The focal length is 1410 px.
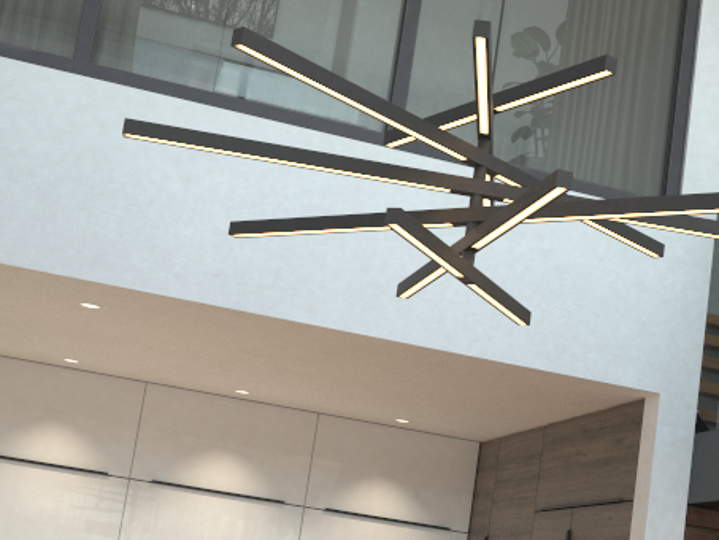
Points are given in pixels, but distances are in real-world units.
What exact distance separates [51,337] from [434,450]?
2.11 metres

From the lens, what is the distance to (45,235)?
4799 mm

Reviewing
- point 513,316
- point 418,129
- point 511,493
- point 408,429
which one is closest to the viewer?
point 418,129

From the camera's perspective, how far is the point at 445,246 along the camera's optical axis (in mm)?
2260

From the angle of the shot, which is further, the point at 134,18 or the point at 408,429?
the point at 408,429

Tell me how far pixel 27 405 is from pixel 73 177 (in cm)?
215

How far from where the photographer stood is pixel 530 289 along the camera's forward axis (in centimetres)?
519

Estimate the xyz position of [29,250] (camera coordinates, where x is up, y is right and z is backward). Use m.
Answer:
(0.06, -1.10, -4.78)

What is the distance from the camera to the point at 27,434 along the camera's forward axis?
21.9 ft

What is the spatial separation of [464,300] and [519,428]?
1620mm

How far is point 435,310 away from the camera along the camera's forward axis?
16.7 ft

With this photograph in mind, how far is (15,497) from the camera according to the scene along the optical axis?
660cm

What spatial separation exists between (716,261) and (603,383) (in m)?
0.71

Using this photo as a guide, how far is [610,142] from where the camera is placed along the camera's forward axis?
17.9 ft

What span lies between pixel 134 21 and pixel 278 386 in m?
1.99

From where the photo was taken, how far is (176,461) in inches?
268

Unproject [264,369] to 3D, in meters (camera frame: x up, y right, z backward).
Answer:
(-0.42, -0.40, -6.01)

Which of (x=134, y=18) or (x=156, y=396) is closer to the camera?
(x=134, y=18)

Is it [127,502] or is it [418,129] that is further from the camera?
[127,502]

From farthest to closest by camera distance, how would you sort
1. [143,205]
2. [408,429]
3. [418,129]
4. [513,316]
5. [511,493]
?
[408,429] → [511,493] → [143,205] → [513,316] → [418,129]

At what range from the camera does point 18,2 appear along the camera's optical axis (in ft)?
16.4

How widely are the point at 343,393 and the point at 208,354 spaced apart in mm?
742

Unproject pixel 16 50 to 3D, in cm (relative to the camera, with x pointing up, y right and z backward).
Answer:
(74, -116, -493)
